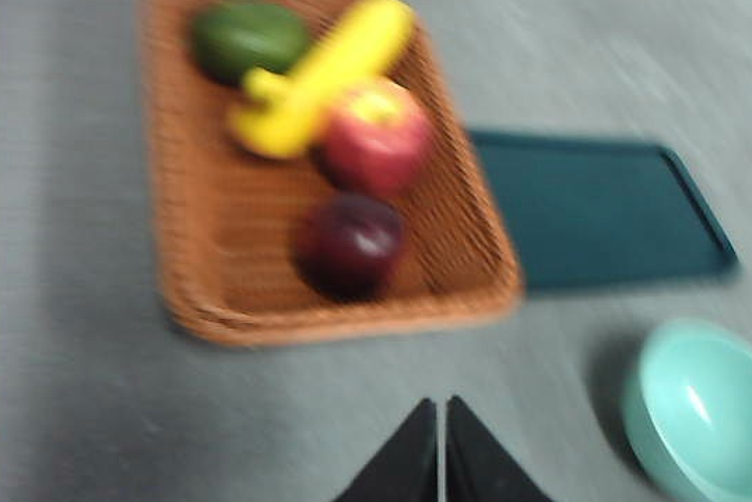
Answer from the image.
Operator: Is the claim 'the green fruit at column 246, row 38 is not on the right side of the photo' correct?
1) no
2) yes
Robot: 2
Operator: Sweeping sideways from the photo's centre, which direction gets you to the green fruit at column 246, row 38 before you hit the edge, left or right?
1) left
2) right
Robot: 1
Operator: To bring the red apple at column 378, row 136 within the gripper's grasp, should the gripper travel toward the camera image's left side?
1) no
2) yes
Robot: 2
